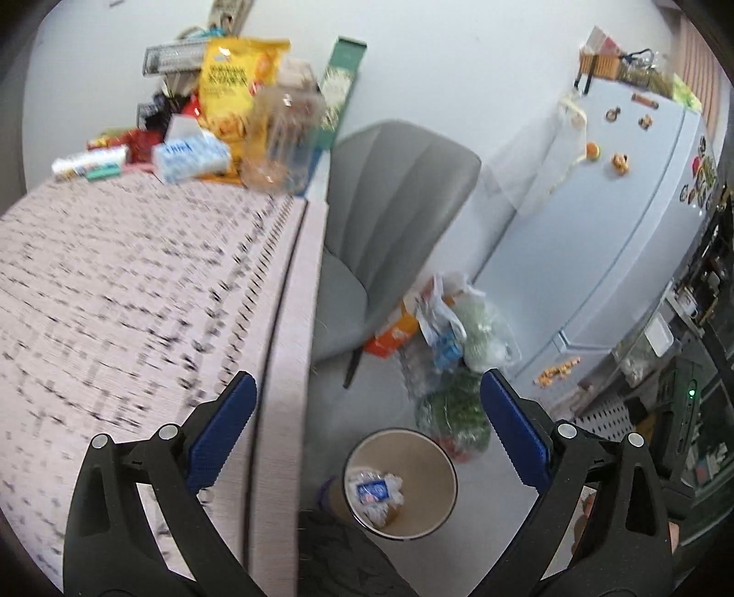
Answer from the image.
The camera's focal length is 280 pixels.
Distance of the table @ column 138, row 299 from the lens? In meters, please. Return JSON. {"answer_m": 0.203}
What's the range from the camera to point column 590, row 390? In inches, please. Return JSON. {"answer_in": 42.5}
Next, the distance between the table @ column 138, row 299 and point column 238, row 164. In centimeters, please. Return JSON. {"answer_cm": 39.7}
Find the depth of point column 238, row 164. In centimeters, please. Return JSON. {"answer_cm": 49.1}
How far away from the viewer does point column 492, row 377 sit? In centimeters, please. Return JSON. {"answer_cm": 10.3}
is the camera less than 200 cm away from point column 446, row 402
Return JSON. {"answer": true}
